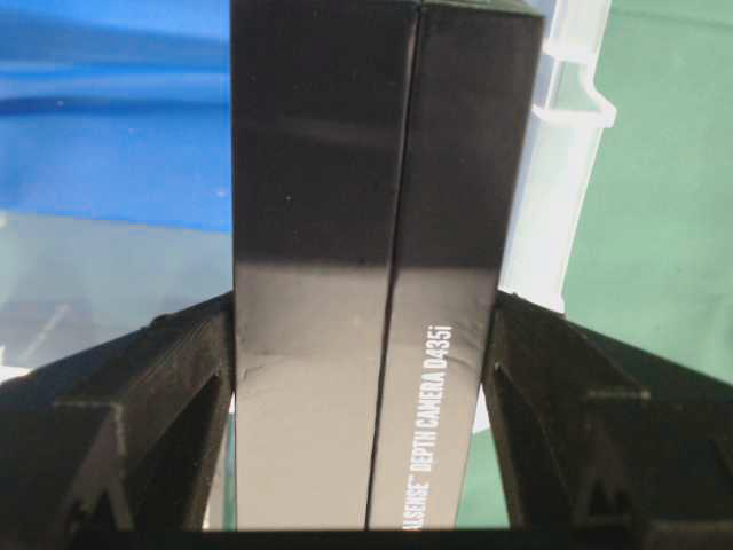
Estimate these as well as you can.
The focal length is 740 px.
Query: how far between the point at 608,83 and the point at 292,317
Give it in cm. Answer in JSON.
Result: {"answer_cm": 30.8}
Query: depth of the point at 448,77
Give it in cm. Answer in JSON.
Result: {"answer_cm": 12.7}
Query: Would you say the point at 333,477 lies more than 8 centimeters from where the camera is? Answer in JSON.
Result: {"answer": true}
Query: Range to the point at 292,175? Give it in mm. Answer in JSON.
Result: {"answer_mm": 134}
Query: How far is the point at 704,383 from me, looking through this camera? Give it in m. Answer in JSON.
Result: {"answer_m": 0.096}
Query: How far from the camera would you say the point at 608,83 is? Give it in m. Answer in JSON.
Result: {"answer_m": 0.395}
